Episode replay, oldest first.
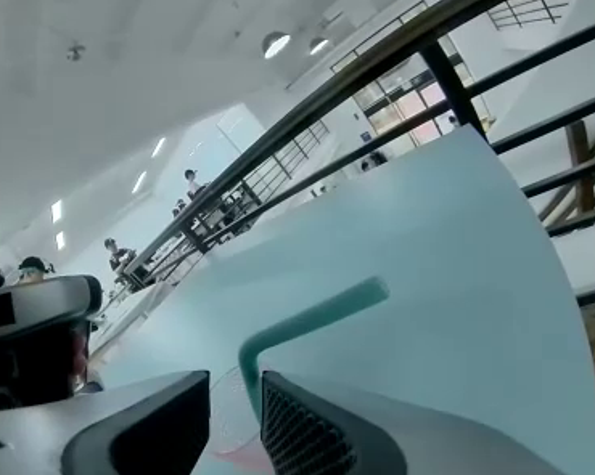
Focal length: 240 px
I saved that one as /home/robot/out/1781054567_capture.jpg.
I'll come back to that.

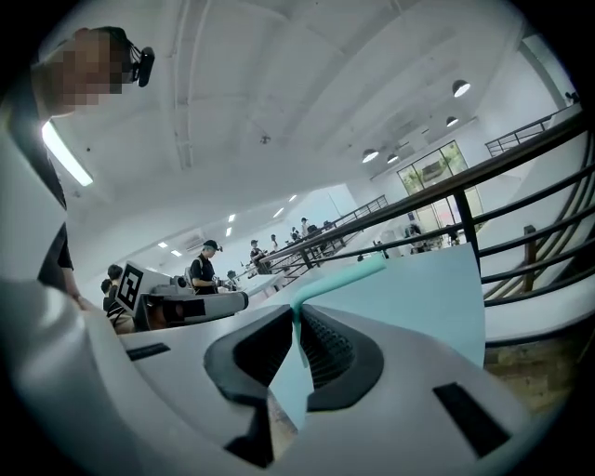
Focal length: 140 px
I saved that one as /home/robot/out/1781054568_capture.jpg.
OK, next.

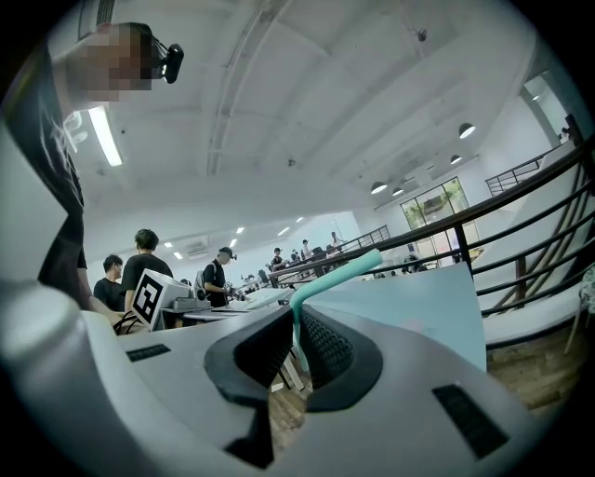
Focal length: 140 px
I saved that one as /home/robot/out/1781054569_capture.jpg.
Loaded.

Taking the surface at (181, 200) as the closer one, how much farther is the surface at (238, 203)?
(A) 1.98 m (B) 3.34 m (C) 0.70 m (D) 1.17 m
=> C
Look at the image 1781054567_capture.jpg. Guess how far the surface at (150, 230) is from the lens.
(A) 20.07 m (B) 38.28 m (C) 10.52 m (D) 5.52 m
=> D
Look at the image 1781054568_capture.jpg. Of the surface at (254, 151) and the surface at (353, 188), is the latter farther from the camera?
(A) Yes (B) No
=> A
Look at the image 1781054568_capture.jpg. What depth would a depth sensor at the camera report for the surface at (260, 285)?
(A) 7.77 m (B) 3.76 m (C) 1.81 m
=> C
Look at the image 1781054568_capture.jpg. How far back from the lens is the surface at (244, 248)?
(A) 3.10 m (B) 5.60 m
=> B
